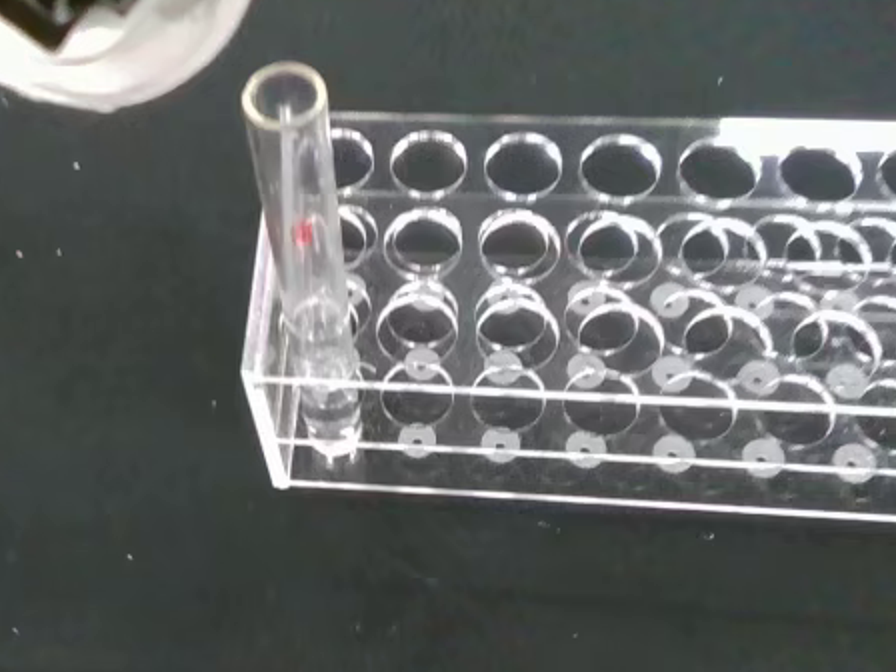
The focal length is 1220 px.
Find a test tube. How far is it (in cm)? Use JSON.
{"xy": [287, 99], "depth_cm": 23.7}
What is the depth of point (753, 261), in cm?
33.4
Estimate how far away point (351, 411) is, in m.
0.33
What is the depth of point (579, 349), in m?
0.32
